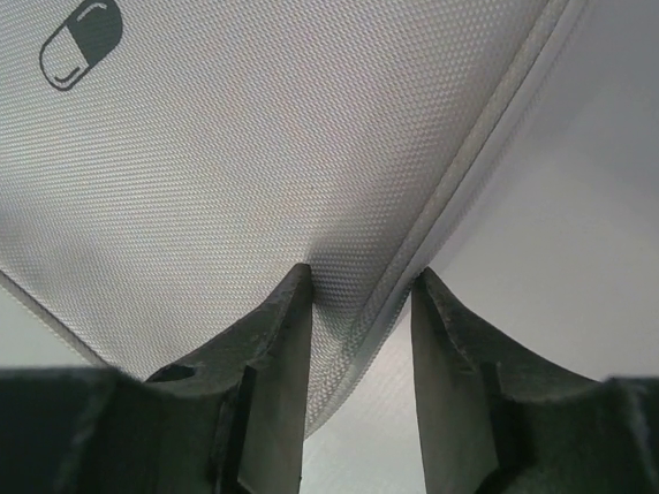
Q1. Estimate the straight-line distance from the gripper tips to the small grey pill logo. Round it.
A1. 5 inches

